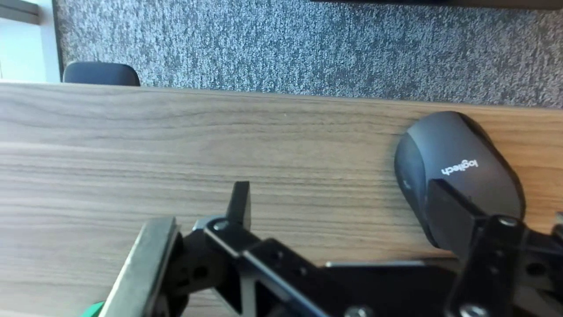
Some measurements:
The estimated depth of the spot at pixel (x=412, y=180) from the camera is 22.5 centimeters.
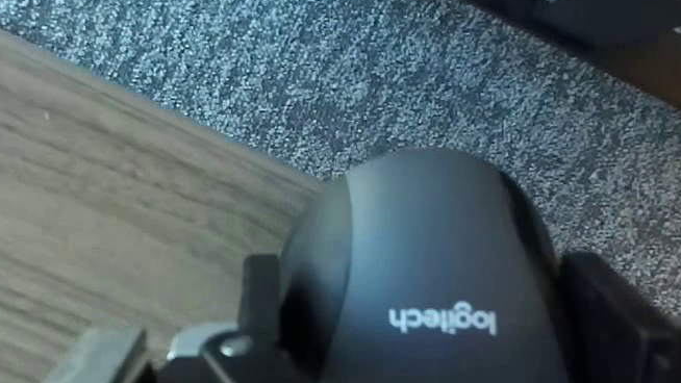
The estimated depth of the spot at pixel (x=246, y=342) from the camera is 12.1 centimeters.
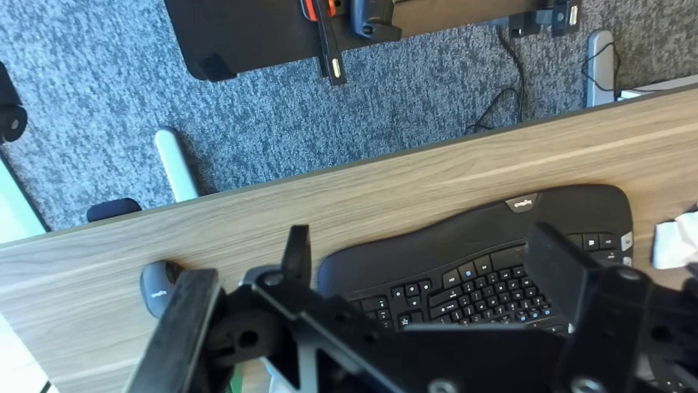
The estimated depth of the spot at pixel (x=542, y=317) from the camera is 60.2 centimeters.
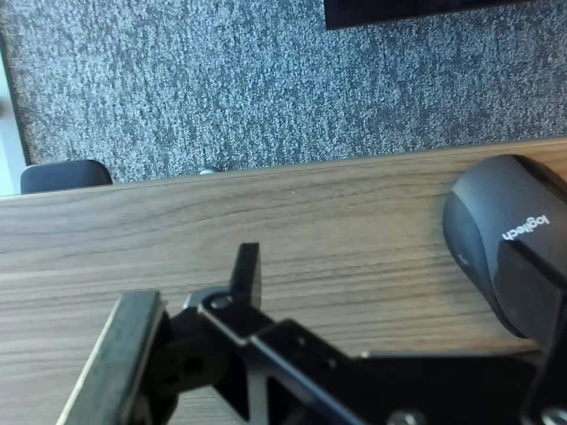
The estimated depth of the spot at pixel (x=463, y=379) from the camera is 8.7 centimeters.
